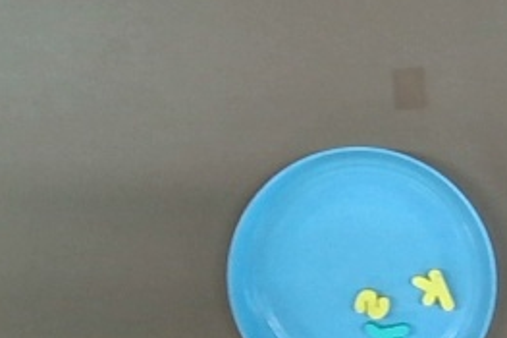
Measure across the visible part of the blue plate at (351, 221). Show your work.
Real span: about 19.8 cm
Edges: (228, 279), (496, 279)
Span in pixels = 496 - 228 = 268 px
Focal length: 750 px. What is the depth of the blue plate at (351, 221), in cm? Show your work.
Depth = focal length * real span / span in pixels = 750 * 19.8 / 268 = 55.4 cm
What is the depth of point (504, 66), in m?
0.537
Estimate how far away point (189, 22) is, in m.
0.557
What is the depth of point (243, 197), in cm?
57.1
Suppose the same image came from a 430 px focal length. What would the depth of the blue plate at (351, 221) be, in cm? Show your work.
Depth = focal length * real span / span in pixels = 430 * 19.8 / 268 = 31.8 cm
